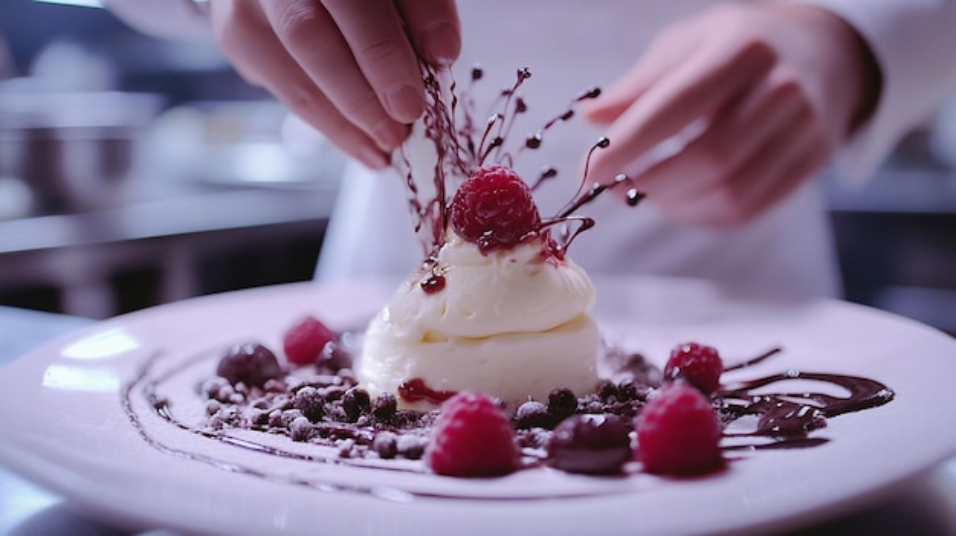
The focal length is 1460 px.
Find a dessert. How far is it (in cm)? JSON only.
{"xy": [497, 358], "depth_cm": 37.7}
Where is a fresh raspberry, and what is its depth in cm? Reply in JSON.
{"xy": [472, 439], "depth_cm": 31.4}
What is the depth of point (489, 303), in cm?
37.7
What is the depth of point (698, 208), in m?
0.475
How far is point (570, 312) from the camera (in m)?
0.387
